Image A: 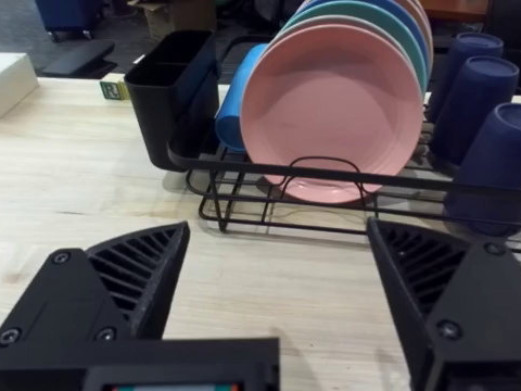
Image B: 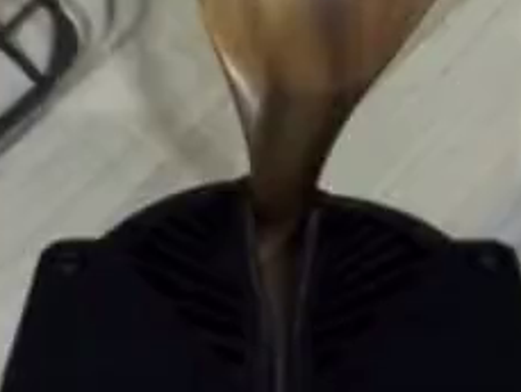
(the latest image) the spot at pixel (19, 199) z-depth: 14 inches
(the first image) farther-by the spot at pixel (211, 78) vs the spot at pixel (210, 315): 6 inches
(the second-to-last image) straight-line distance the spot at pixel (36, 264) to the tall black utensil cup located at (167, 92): 8 inches
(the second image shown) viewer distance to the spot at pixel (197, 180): 14 inches
